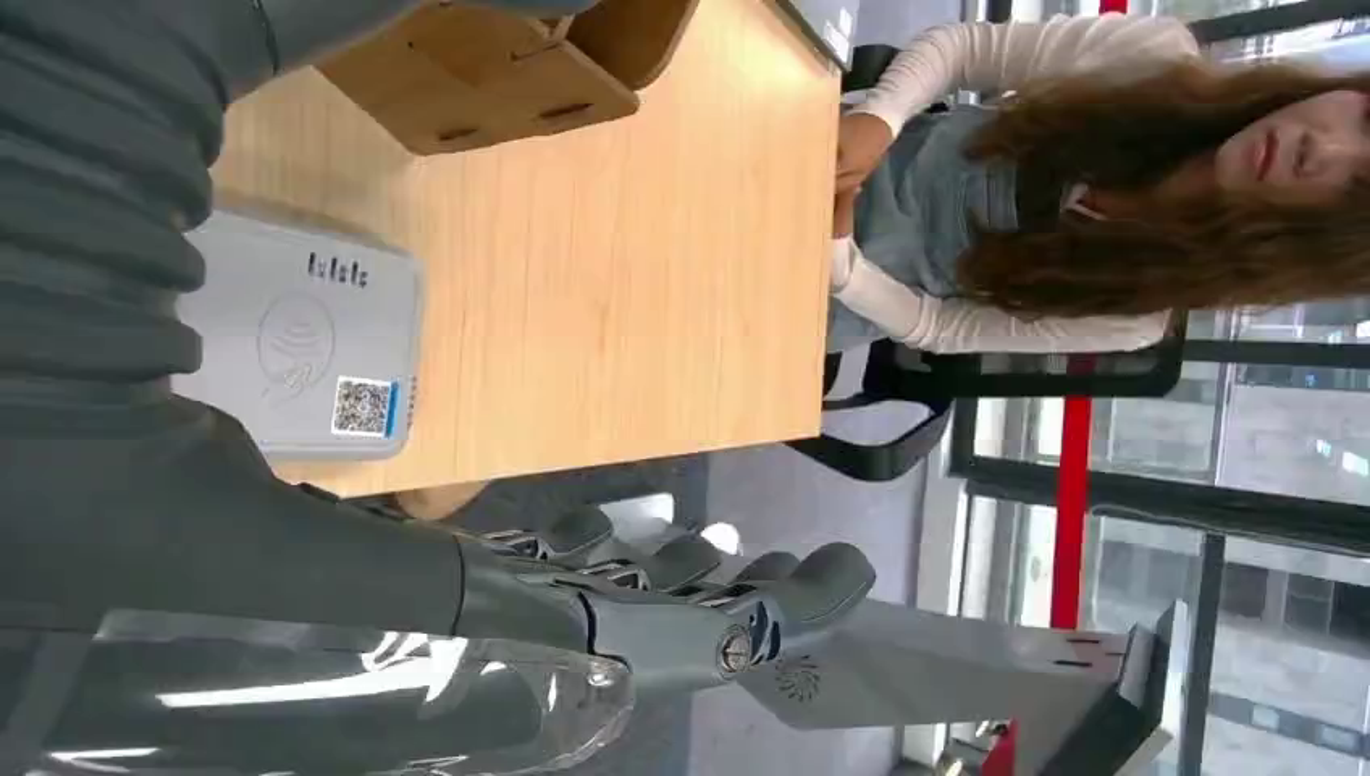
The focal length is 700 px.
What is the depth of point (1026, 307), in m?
0.872
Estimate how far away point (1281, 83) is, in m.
0.678
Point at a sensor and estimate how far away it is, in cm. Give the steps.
Pixel: (301, 348)
Endpoints: (289, 457), (306, 225)
Span in the image = √((306 − 289)² + (457 − 225)²) = 233 px
Real span ≈ 8.4 cm
Depth = focal length × real span ÷ span in the image = 700 × 8.4 ÷ 233 = 25.2 cm
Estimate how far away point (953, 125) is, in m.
0.884
